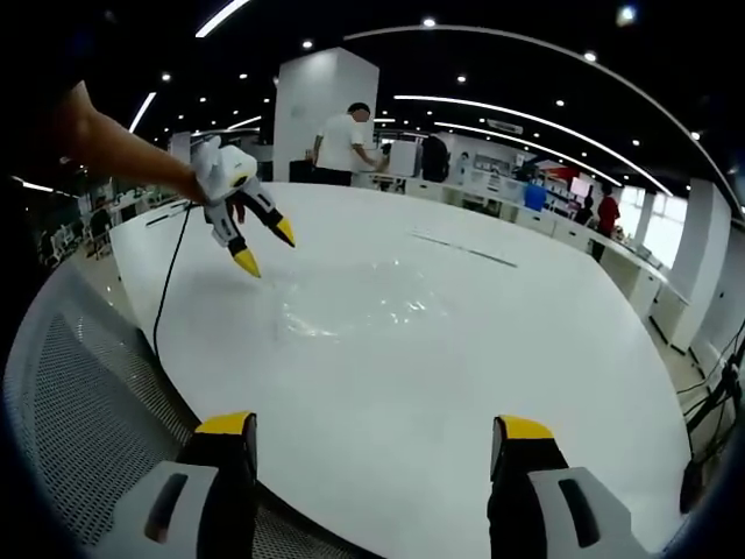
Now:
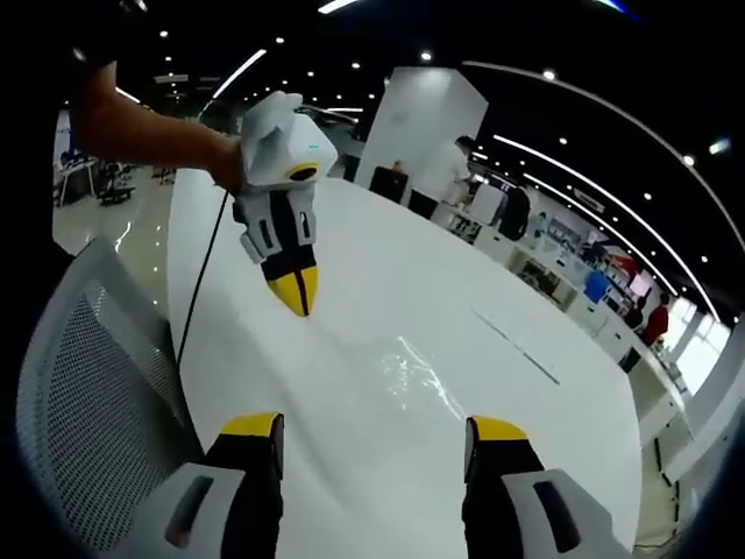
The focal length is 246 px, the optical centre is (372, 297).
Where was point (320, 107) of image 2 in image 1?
[221, 129]
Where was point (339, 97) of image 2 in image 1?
[236, 112]
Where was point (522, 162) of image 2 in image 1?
[429, 112]
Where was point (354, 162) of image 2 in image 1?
[268, 166]
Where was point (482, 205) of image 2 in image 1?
[399, 161]
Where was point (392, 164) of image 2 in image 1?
[304, 155]
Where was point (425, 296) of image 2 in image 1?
[361, 234]
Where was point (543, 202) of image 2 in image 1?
[460, 142]
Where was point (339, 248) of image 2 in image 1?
hidden
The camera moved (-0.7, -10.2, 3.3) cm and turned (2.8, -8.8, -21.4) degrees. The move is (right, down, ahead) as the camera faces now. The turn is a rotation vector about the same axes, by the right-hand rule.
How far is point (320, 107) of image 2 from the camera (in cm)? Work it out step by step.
In image 1: (221, 129)
Lens distortion: too large to triangulate
Estimated depth ≈ 429.1 cm
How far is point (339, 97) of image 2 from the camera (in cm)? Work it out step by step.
In image 1: (236, 112)
Lens distortion: too large to triangulate
Estimated depth ≈ 403.4 cm
